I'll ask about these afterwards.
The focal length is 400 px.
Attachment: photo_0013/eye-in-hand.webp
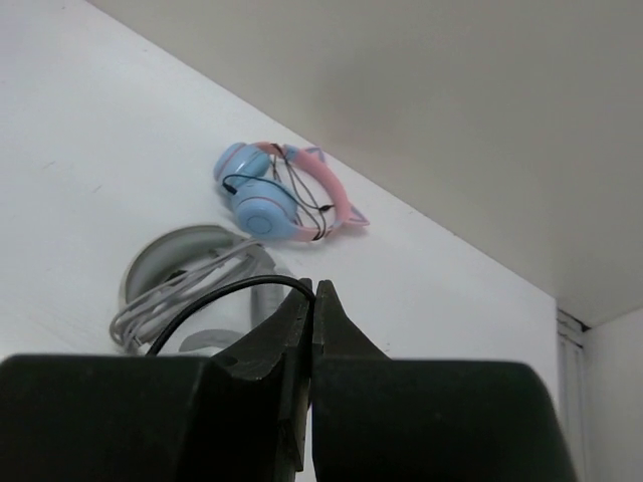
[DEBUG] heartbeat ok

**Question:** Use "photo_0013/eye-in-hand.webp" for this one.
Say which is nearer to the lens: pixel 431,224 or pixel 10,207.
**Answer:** pixel 10,207

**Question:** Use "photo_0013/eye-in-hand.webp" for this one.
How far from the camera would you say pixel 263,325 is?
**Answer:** ~9.7 cm

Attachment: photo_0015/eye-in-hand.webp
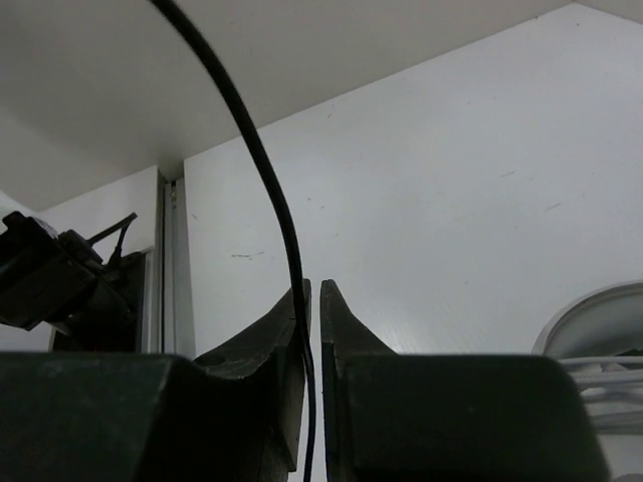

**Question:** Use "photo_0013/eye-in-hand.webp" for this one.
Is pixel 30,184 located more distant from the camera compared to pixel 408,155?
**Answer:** no

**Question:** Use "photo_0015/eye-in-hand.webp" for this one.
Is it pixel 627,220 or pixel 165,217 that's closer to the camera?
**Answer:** pixel 627,220

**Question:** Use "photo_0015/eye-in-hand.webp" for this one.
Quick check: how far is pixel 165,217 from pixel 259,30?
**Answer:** ~29.3 cm

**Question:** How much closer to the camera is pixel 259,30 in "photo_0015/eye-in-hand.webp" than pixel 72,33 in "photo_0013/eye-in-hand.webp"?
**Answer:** 9.0 cm

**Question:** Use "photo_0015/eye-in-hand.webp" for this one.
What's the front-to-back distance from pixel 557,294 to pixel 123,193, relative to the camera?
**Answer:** ~26.8 cm

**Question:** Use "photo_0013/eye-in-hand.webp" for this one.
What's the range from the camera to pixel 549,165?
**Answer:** ~57.8 cm

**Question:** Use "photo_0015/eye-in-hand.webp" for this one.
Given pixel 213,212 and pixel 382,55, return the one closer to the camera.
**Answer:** pixel 213,212

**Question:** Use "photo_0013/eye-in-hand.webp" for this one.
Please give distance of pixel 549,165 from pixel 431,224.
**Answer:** ~21.5 cm

